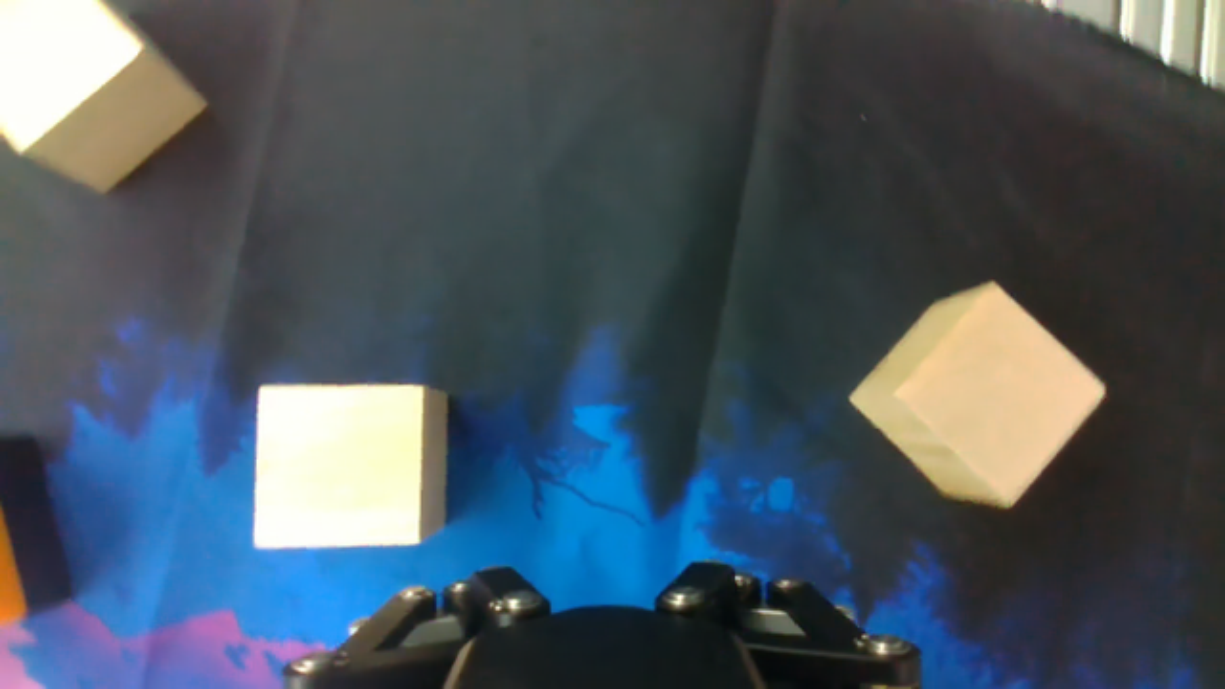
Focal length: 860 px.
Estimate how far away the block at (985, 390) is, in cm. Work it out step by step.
Actual size ~ 7.7 cm
Edge pixels: (917, 465), (1043, 328)
Size in the image = sqrt((1043 - 917)**2 + (465 - 328)**2) = 186 px
Depth = focal length * actual size / size in the image = 860 * 7.7 / 186 = 35.6 cm
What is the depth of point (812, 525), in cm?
38.2
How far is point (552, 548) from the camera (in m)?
0.38
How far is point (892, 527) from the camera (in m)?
0.38
